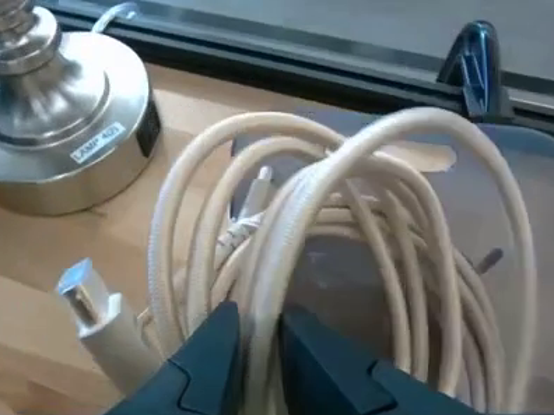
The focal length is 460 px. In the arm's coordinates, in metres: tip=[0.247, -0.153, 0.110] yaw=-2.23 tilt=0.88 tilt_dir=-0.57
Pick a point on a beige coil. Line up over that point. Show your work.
Beige coil: pixel (260, 329)
Spot straight below the gripper: (268, 327)
Gap right in the image ≈ -0.002 m
Gap up in the image ≈ -0.004 m
Image right, in the arm's axes = (cos(yaw), sin(yaw)) = (cos(-2.23), sin(-2.23)) = (-0.612, -0.790)
Image up, in the arm's axes = (-sin(yaw), cos(yaw)) = (0.790, -0.612)
Move = gap right × image right + gap up × image up = -0.002 × (-0.612, -0.790) + (-0.004) × (0.790, -0.612) = (-0.002, 0.004) m
Target = tip + move = (0.247, -0.153) + (-0.002, 0.004) = (0.245, -0.149) m
Length of the move = √((-0.002)² + 0.004²) = 0.004 m
Lined up before the move (within 0.02 m)? 0.004 < 0.02, so yes
